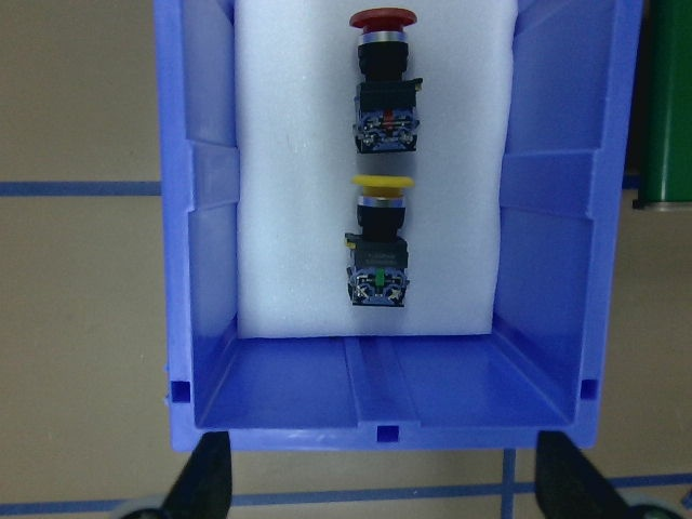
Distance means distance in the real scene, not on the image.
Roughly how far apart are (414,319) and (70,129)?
261 mm

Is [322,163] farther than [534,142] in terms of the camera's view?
Yes

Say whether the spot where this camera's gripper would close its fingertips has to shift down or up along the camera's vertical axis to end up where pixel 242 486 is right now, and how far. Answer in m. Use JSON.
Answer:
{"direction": "down", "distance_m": 0.115}

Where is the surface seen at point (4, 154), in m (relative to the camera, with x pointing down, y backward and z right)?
(-0.071, -0.332, -0.229)

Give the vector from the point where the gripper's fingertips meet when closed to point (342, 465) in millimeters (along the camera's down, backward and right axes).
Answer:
(100, -227, -18)

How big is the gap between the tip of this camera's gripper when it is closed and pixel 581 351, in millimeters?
118

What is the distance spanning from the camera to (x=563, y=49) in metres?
0.247

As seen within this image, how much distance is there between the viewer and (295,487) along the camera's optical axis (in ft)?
1.274

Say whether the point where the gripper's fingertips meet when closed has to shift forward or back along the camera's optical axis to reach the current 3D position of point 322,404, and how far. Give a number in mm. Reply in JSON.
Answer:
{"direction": "forward", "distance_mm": 95}

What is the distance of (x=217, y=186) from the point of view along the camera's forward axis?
0.260 m

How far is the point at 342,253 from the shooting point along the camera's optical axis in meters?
0.327

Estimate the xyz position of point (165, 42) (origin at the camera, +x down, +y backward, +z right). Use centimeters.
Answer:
(-8.8, -20.1, -7.3)

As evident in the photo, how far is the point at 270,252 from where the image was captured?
324 millimetres

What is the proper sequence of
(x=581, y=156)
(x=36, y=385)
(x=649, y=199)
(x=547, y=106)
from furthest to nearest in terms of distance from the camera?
1. (x=36, y=385)
2. (x=649, y=199)
3. (x=547, y=106)
4. (x=581, y=156)

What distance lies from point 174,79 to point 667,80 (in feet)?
0.870

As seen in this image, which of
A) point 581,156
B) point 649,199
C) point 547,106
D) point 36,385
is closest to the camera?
point 581,156

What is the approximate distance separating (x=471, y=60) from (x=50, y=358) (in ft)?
1.153

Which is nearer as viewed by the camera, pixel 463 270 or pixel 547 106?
pixel 547 106

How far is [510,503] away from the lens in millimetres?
402

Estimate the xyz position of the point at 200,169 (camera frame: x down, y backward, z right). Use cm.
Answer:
(-4.2, -22.6, -6.7)

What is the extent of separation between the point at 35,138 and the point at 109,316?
12.8 centimetres

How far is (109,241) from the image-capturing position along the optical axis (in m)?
0.346

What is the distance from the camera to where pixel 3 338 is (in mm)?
354

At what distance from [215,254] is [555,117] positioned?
18.9 centimetres

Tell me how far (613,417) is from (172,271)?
35.6 cm

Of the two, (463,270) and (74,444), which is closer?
(463,270)

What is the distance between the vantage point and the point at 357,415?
9.58 inches
